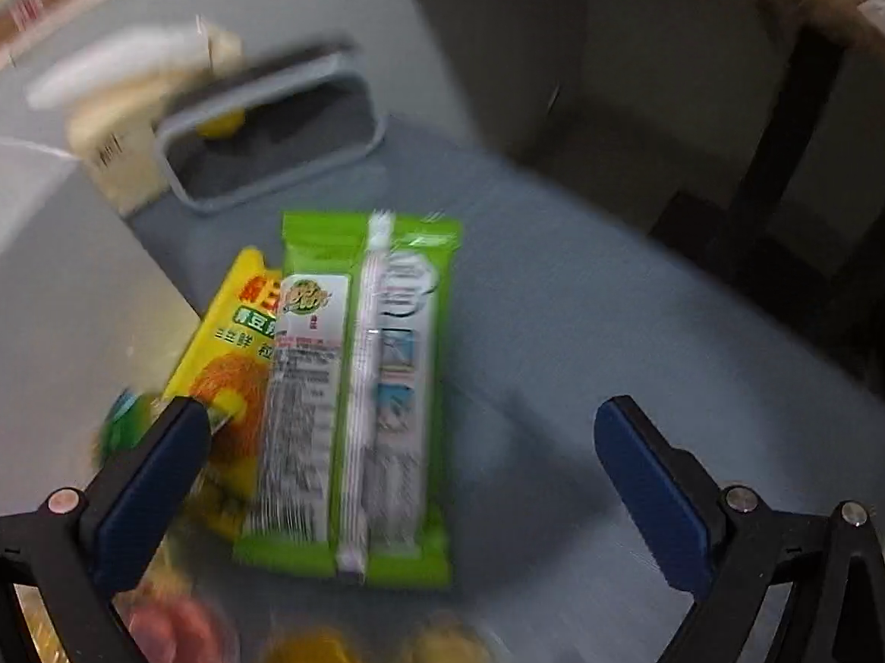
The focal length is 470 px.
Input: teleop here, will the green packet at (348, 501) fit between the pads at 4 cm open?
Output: no
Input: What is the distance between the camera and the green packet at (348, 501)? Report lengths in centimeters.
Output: approximately 15.1 cm
